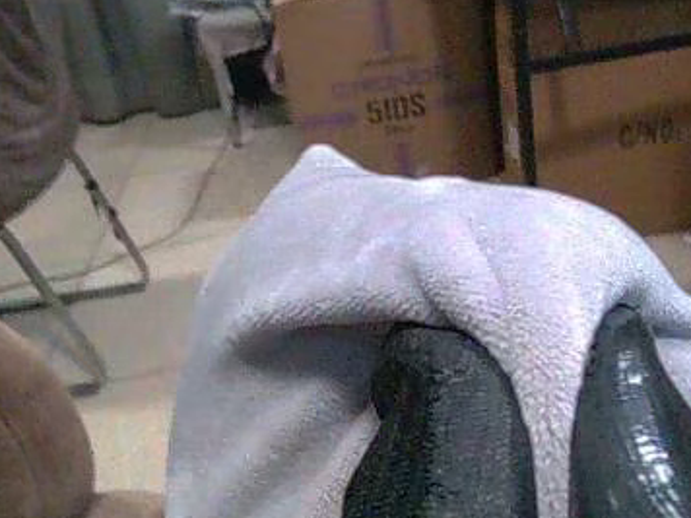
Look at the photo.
I want to know how far the surface at 32,96 is from the camera. Tell me briefly.
The surface at 32,96 sits about 1.35 m away.
I want to know how far the surface at 455,487 is from the camera. Tell me briefly.
The surface at 455,487 sits about 0.06 m away.
I want to know how far the surface at 635,375 is from the camera. Tell me briefly.
The surface at 635,375 sits about 0.07 m away.
